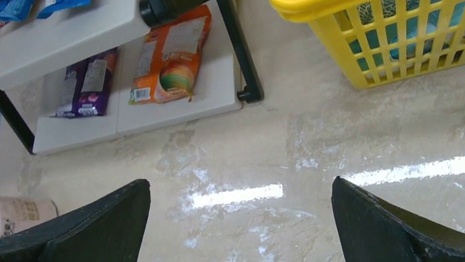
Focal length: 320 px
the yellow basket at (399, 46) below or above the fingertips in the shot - Above.
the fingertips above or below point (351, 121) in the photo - Below.
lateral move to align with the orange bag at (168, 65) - 4 inches to the left.
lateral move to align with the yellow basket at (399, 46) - 6 inches to the right.
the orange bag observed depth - 18 inches.
